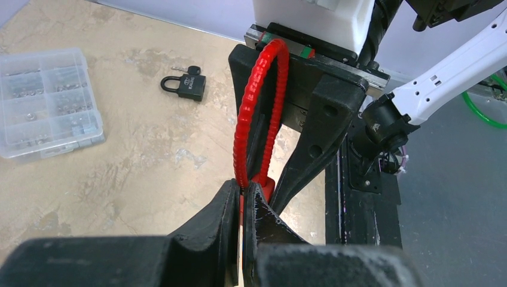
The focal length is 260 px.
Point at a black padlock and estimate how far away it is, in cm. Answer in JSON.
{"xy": [192, 82], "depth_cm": 52.9}
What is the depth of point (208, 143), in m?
0.496
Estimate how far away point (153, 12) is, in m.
0.677
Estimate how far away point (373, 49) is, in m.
0.167
